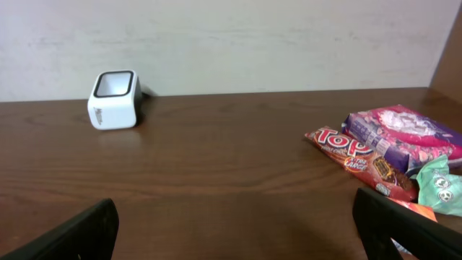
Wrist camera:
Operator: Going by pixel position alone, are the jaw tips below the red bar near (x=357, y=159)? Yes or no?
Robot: yes
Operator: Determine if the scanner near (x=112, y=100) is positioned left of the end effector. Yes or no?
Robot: yes
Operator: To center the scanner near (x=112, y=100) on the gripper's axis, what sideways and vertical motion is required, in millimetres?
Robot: left by 226 mm, then down by 65 mm
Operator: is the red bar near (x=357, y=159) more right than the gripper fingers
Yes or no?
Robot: yes
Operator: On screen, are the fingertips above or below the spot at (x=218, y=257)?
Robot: above
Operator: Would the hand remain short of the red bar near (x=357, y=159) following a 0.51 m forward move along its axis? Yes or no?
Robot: no
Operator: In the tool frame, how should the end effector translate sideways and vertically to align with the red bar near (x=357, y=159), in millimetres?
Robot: right by 186 mm, then down by 110 mm
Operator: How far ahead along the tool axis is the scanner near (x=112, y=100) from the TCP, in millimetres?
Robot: about 359 mm
